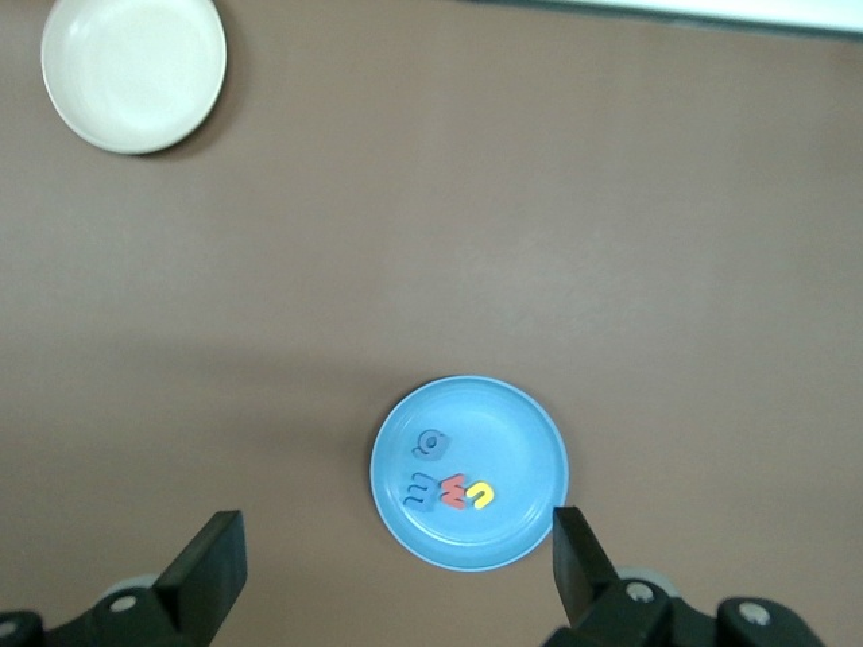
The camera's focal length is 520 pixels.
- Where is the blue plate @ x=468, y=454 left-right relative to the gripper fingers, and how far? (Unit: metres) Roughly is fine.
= right: 0.05
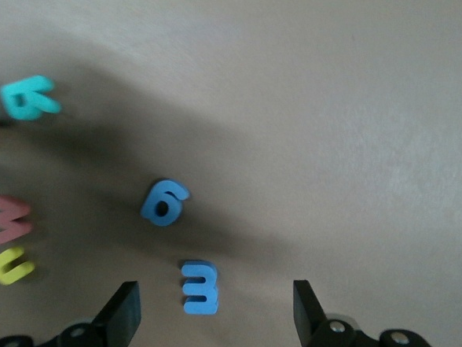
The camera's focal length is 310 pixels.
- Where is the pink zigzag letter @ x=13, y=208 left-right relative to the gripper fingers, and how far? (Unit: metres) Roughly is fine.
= left: 0.15
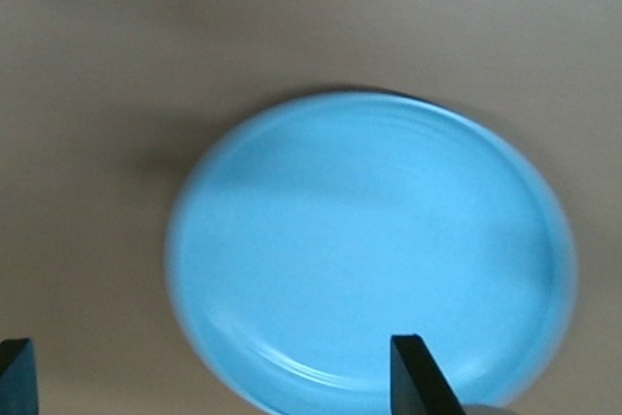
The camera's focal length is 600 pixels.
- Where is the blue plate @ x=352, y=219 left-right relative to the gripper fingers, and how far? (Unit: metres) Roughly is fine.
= right: 0.06
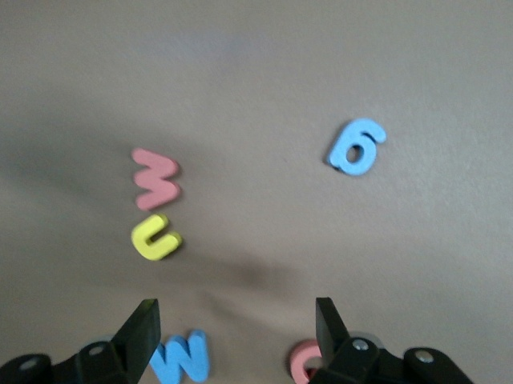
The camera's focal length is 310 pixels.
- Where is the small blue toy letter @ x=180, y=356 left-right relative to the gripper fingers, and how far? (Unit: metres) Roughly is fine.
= left: 0.04
